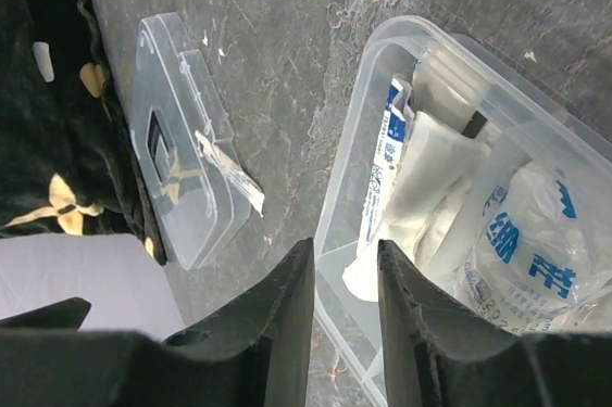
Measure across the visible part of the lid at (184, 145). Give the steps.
Physical size ≈ 20.0 cm
Edges: (143, 20), (219, 250)
Apparent size = √((219 − 143)² + (250 − 20)²) = 242 px
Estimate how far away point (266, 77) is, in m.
0.26
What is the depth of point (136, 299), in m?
0.77
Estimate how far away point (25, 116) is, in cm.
53.4
